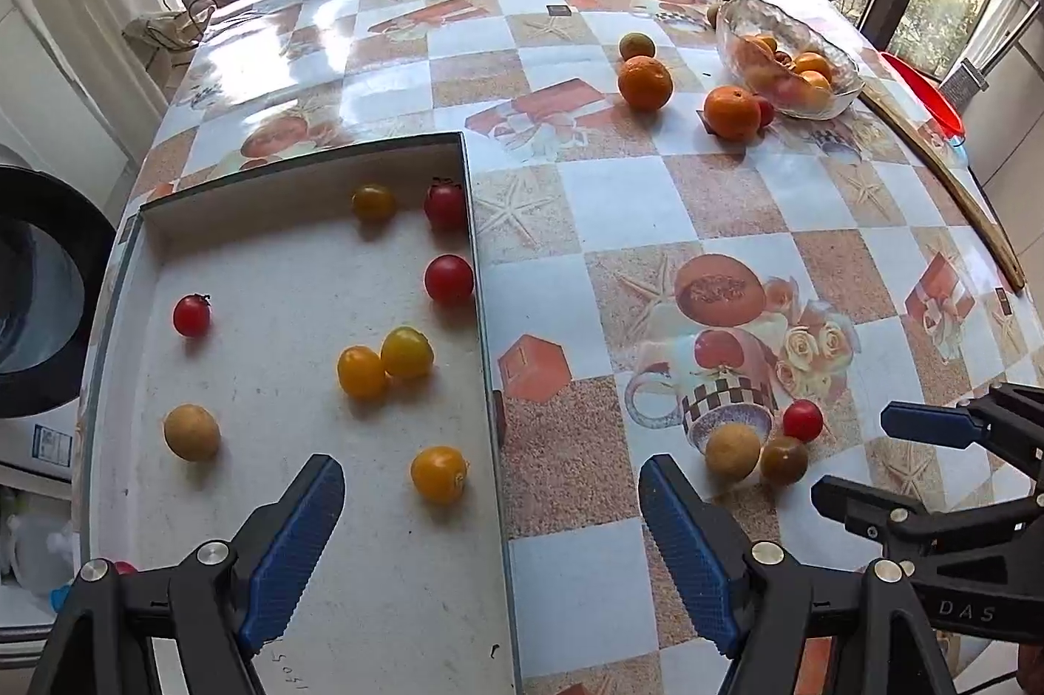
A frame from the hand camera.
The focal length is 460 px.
In reality, the yellow-orange tomato at (439,474) is 2.2 centimeters wide.
The real-world distance between the stem at (205,298) and the dark orange tomato at (373,202) is approximately 10.4 centimeters.
Between the yellow-orange tomato at (439,474) and the dark orange tomato at (373,202), the one more in the foreground is the yellow-orange tomato.
